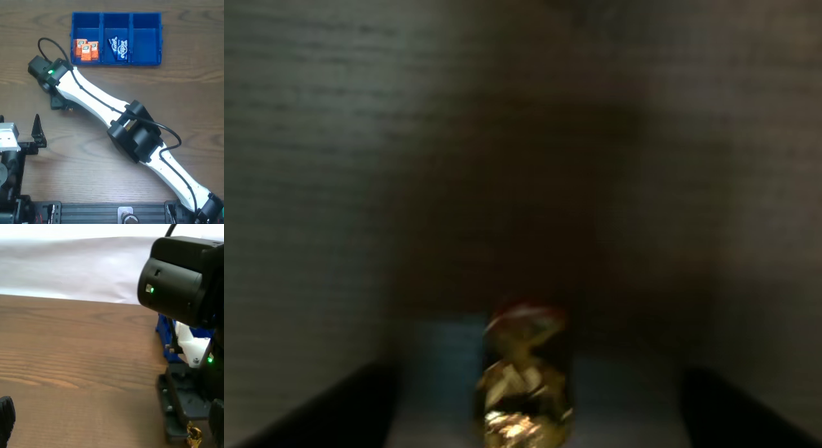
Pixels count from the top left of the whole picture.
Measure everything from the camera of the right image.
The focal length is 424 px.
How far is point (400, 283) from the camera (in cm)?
9.4
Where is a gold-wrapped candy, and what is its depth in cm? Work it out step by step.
Position in the image: (525, 382)
Edges: (477, 387), (566, 380)
Apparent size = sqrt((566 - 477)**2 + (387 - 380)**2) = 89 px
Actual size ~ 1.8 cm
Depth = focal length * actual size / apparent size = 424 * 1.8 / 89 = 8.6 cm
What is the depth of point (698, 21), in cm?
7.9
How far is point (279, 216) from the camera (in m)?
0.088
